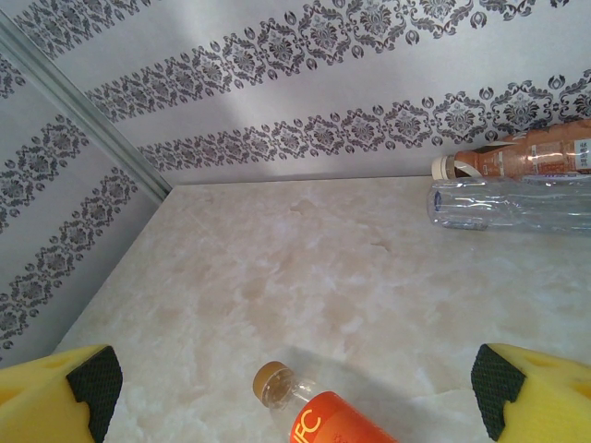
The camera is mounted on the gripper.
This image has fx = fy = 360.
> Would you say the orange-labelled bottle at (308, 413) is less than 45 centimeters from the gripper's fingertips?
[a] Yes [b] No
[a]
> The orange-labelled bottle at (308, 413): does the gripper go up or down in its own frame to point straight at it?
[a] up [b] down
[b]
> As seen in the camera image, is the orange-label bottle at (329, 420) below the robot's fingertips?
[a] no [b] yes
[b]
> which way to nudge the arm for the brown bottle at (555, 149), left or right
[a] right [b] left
[a]
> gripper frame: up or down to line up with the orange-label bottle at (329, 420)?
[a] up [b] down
[b]
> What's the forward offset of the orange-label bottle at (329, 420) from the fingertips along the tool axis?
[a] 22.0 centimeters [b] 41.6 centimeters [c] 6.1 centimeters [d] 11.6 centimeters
[d]
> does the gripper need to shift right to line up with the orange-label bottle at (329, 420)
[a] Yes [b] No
[a]
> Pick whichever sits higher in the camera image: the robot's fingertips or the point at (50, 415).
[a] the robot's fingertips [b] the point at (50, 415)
[a]
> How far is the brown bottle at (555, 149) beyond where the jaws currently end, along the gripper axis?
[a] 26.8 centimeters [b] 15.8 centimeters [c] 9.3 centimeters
[a]
